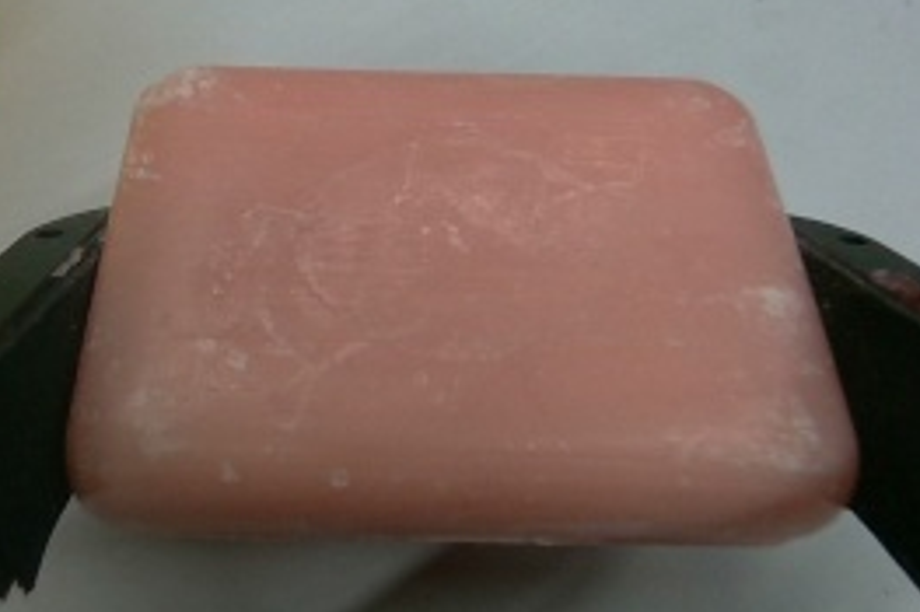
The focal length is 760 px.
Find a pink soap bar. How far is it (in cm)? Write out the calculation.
Position in the image: (456, 330)
Edges: (95, 299), (815, 313)
Size in pixels = sqrt((815 - 95)^2 + (313 - 299)^2) = 720 px
Real size: about 7.1 cm
Distance from the camera = focal length * real size / size in pixels = 760 * 7.1 / 720 = 7.5 cm
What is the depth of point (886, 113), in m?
0.140
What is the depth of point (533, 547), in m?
0.101
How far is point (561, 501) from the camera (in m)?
0.066
